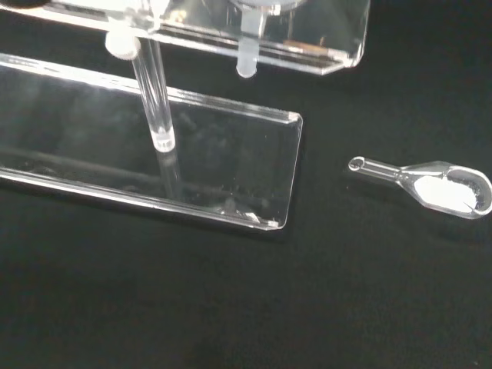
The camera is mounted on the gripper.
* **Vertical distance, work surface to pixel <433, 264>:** 0.000 meters.
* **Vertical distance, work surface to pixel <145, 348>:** 0.000 meters.
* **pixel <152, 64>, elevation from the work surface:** 0.109 meters.
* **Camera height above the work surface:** 0.319 meters.
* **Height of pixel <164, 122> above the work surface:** 0.046 meters.
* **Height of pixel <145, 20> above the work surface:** 0.177 meters.
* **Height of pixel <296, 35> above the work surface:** 0.182 meters.
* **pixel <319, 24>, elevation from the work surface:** 0.183 meters.
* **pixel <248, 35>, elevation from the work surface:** 0.181 meters.
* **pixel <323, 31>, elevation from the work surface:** 0.183 meters.
